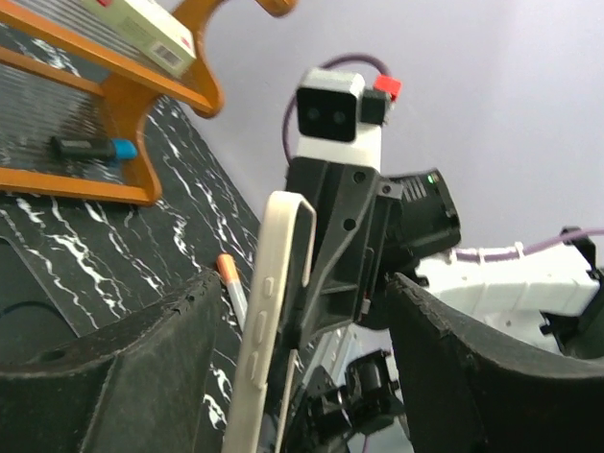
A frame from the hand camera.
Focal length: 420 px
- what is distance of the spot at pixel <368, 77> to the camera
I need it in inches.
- ~27.8 inches
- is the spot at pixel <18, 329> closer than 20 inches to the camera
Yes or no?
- yes
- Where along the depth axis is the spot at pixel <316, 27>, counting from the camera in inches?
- ~28.0 inches
